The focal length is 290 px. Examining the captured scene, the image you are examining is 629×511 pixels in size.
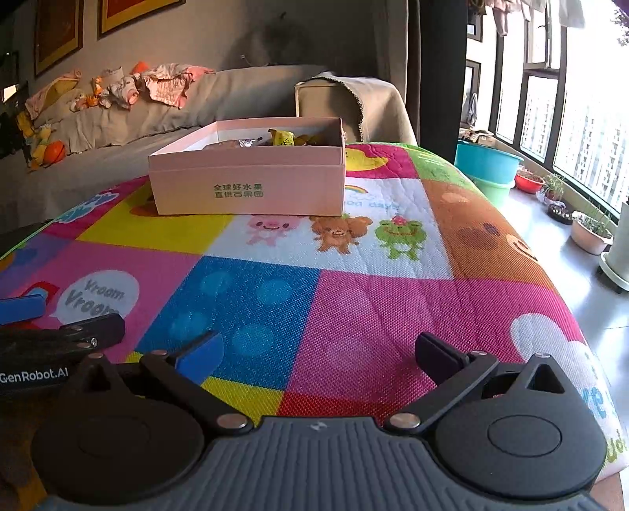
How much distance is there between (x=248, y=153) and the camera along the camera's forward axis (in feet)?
0.790

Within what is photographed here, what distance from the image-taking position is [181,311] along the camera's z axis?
0.567 ft

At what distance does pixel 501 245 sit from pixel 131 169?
0.980 meters

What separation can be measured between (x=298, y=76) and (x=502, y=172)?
3.264ft

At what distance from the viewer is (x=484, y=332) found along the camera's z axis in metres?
0.153

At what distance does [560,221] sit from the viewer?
155.2cm

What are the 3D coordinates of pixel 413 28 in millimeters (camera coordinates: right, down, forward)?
(323, -805, 720)

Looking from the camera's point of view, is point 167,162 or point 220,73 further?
point 220,73

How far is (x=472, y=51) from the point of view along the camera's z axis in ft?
8.160

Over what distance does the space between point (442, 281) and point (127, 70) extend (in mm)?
2004

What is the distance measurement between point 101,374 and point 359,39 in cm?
150.8

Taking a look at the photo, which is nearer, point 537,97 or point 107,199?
point 107,199

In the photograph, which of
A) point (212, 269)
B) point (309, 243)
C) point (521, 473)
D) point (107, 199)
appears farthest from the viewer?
point (107, 199)

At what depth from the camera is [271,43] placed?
108.9 cm

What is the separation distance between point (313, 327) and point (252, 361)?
0.040 metres

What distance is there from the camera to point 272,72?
108.5cm

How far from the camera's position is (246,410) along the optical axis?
122 mm

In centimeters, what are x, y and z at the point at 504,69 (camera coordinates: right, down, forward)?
(223.1, -235.4, 240.6)

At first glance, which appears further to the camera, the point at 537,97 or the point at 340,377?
the point at 537,97

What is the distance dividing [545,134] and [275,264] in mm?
3157

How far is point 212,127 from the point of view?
14.91 inches

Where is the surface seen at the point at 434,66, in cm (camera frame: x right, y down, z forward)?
(42.6, -72.8, 83.5)

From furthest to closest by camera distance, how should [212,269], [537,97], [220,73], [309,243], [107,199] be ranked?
1. [537,97]
2. [220,73]
3. [107,199]
4. [309,243]
5. [212,269]
